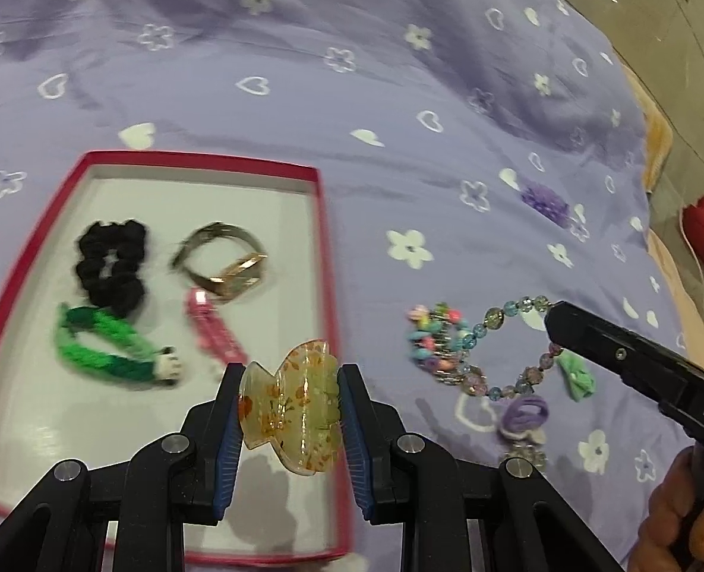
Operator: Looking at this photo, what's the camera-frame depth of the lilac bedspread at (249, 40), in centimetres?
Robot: 37.8 centimetres
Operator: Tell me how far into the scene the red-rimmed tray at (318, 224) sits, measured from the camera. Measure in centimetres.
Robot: 27.3 centimetres
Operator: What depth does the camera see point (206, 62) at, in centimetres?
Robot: 35.0 centimetres
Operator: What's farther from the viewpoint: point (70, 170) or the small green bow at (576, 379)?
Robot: the small green bow at (576, 379)
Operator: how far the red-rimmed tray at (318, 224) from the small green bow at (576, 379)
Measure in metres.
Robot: 0.271 metres
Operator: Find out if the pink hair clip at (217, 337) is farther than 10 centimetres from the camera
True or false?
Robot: true
